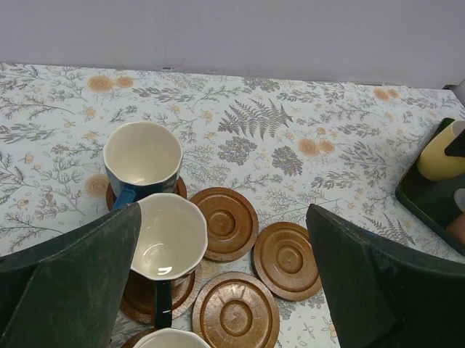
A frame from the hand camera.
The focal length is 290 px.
Question: From the dark cup at pixel x=168, y=235, which vertical direction in the image leads to the blue cup at pixel x=142, y=154? Say up or down. Answer in JSON.
Answer: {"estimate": "up"}

Question: Seen in this image, does the dark cup at pixel x=168, y=235 lie left or right of the gripper? Answer in JSON.
Answer: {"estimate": "left"}

Question: What's the sideways direction that gets the gripper clear of the blue cup at pixel x=142, y=154? Answer in JSON.
Answer: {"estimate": "right"}

